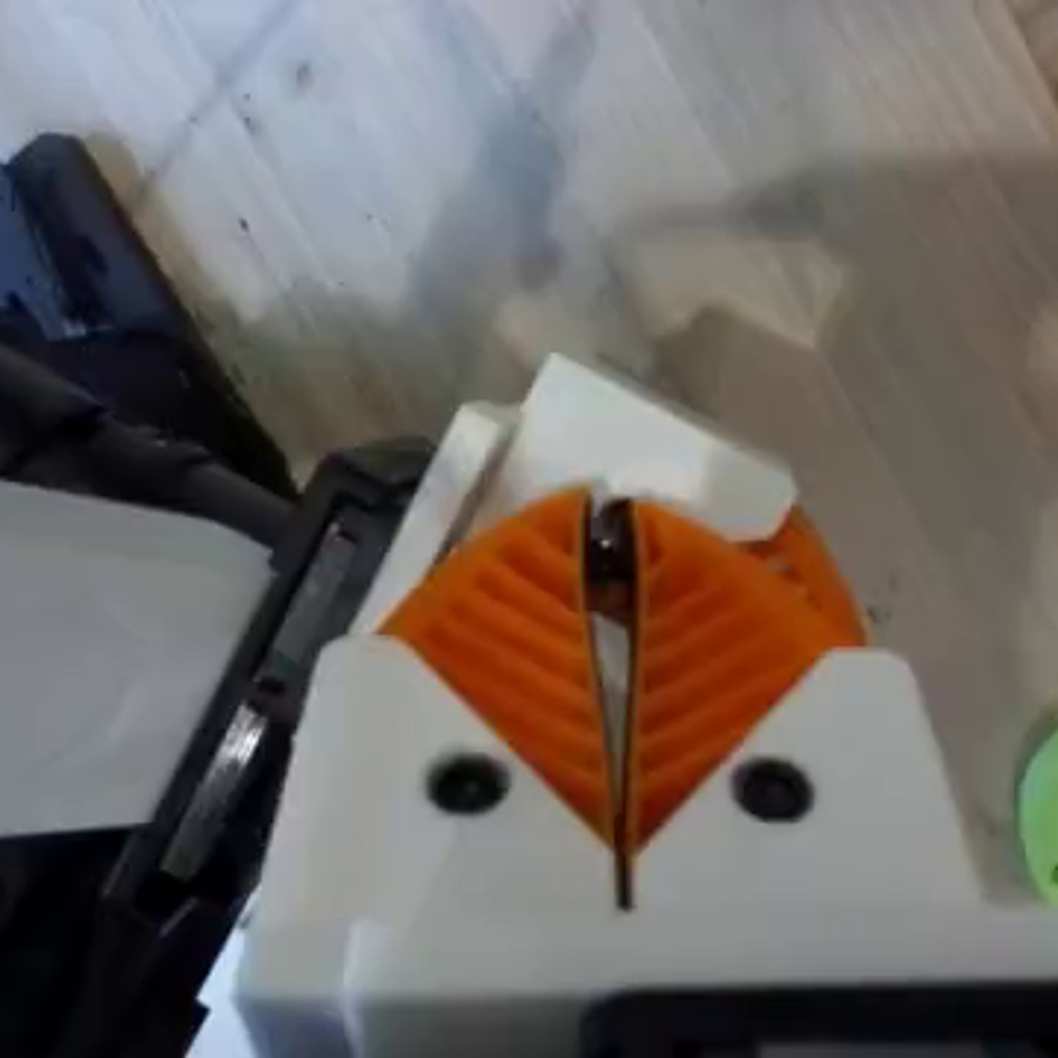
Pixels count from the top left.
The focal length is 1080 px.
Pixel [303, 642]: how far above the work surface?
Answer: Around 19.6cm
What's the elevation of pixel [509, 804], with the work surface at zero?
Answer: Around 28.4cm
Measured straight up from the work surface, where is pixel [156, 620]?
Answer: Around 21.2cm
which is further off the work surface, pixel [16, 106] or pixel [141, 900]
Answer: Pixel [141, 900]
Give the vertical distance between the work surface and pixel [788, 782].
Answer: Around 27.4cm
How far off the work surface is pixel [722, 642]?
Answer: Around 25.4cm
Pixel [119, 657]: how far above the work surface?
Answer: Around 21.7cm
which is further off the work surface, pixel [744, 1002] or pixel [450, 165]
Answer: Pixel [744, 1002]
